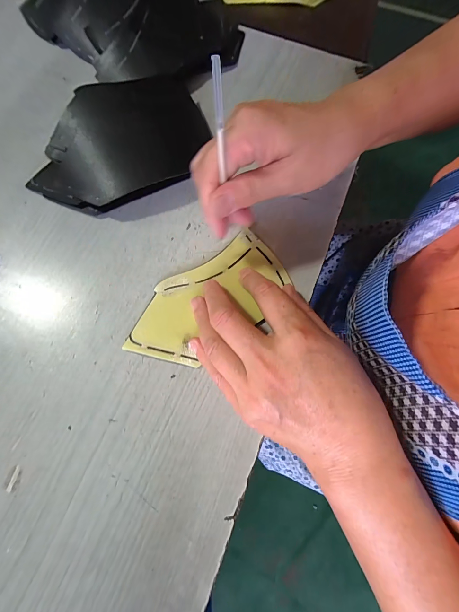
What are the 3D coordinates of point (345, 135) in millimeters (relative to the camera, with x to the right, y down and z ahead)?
(73, -109, 182)

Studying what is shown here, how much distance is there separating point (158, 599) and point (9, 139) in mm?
417

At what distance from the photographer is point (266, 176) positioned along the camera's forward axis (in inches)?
7.50

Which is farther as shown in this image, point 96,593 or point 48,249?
point 48,249

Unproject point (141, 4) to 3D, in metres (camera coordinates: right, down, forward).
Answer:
(-0.099, -0.340, 0.323)

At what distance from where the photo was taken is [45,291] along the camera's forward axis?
24.2cm

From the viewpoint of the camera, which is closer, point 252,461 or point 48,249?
point 252,461

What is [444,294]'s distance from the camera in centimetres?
19.3

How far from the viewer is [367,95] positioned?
19.6cm

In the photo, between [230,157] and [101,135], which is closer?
[230,157]

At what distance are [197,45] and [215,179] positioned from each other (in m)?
0.24

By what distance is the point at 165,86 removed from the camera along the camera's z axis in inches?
11.39

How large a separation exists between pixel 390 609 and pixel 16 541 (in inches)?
9.55

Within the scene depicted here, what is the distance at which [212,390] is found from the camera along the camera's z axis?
0.22 meters

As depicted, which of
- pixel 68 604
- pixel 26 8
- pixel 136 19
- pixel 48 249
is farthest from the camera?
pixel 26 8

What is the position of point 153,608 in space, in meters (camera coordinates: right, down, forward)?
(-0.048, 0.190, 0.180)

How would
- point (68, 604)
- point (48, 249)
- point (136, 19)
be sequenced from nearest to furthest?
point (68, 604)
point (48, 249)
point (136, 19)

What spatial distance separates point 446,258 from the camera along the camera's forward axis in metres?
0.20

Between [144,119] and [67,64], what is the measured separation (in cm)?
17.1

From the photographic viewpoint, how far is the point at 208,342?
196 millimetres

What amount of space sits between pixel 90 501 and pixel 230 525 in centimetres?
9.8

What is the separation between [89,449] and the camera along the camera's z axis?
0.681 feet

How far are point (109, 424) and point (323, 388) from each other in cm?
15.7
